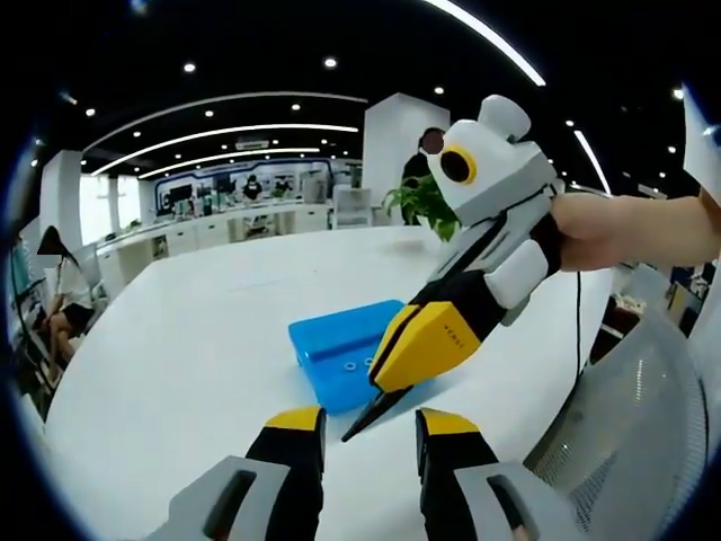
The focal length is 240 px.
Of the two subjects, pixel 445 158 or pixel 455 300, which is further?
pixel 445 158

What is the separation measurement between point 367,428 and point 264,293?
0.39 meters

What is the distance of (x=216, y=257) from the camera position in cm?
74.9

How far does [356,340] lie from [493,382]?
7.84 inches

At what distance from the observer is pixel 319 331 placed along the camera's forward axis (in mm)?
301

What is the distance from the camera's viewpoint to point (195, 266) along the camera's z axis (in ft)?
2.15

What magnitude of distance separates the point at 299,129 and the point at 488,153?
5315 mm

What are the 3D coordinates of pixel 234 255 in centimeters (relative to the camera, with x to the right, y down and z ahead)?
(-51.9, -14.4, 77.0)

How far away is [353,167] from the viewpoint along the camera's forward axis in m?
4.62

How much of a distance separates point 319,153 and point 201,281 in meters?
5.08

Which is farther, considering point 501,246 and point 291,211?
point 291,211

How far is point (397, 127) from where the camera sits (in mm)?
2689

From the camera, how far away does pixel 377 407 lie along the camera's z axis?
0.11 meters

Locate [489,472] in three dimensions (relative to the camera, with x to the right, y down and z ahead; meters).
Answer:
(0.033, 0.052, 0.048)

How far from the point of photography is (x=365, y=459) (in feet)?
0.58

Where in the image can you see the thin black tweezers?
(362, 418)

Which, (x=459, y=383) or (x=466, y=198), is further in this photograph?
(x=459, y=383)

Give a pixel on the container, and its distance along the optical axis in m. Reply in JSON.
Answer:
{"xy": [343, 352], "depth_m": 0.315}

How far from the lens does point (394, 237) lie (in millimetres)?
1060
